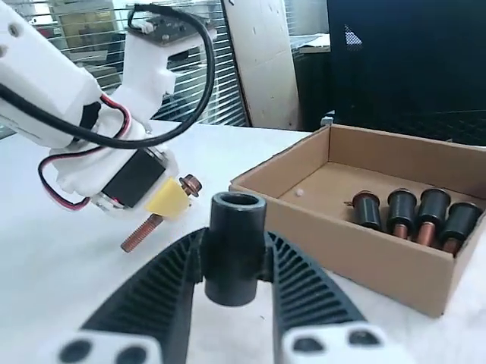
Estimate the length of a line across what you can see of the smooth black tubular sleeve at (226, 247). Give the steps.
Physical size ≈ 2.3 cm
Edges: (202, 245), (265, 252)
Apparent size = √((265 - 202)² + (252 - 245)²) = 63 px
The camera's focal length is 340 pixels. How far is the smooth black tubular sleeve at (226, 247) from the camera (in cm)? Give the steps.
Distance = focal length · physical size / apparent size = 340 · 2.3 / 63 = 12.4 cm
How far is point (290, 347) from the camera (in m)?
0.07
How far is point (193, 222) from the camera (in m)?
0.34
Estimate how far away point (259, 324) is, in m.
0.22
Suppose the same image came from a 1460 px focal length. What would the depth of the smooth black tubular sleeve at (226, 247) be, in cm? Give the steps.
Distance = focal length · physical size / apparent size = 1460 · 2.3 / 63 = 53.3 cm
